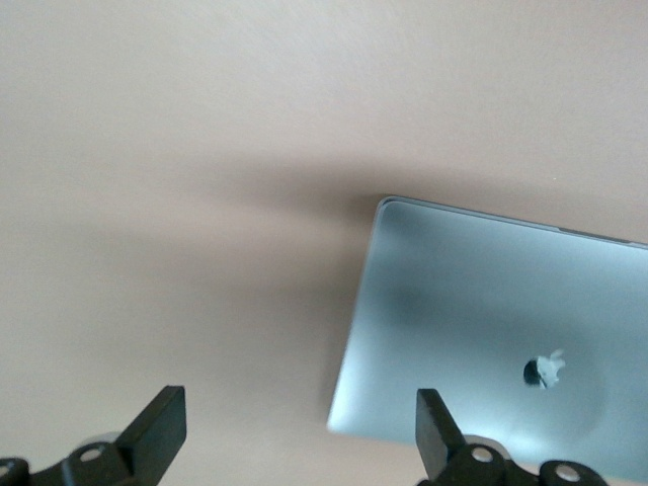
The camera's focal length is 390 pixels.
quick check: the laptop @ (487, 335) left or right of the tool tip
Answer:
right
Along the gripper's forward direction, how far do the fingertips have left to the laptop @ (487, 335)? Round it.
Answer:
0.13 m
